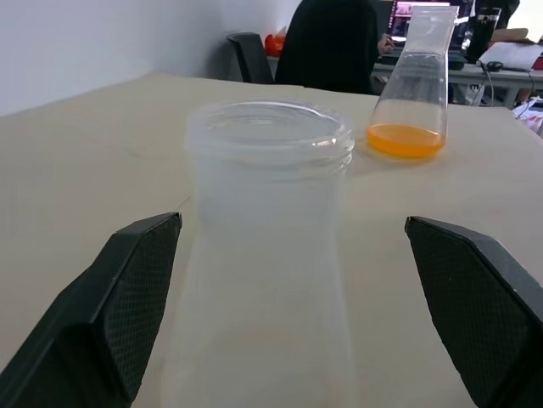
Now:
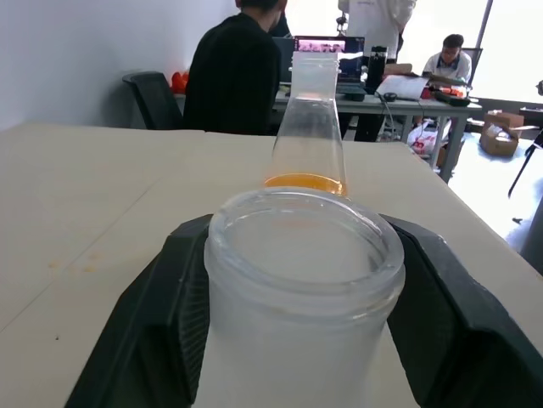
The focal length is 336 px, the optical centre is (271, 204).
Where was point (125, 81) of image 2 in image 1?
[229, 39]
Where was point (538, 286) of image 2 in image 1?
out of view
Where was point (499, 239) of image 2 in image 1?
out of view
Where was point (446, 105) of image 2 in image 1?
out of view
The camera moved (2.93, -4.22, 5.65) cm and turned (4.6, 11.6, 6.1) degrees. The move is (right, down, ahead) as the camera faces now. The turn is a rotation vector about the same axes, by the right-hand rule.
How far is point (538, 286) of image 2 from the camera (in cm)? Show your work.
Same point in image 1: out of view, so can't triangulate
Estimated depth: about 27.9 cm
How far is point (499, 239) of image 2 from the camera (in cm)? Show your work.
Same point in image 1: out of view, so can't triangulate
Estimated depth: about 34.4 cm
